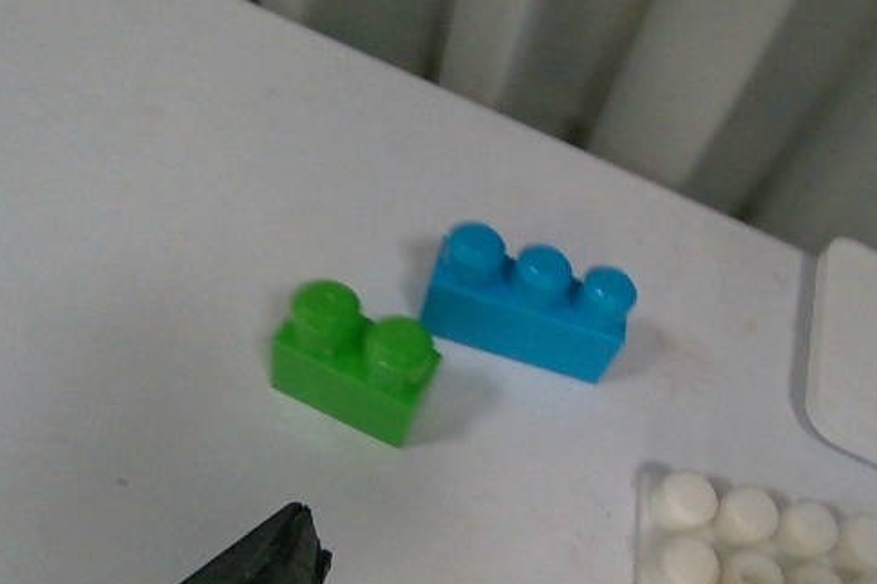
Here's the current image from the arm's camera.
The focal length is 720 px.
Teleop here, how wide is the blue brick located at (523,308) so I can set the jaws? I'd put it at 5.7 cm.
longest dimension the blue brick located at (523,308) Probably 9.1 cm.
What's the range from the camera to the blue brick located at (523,308)? Roughly 32.7 cm.
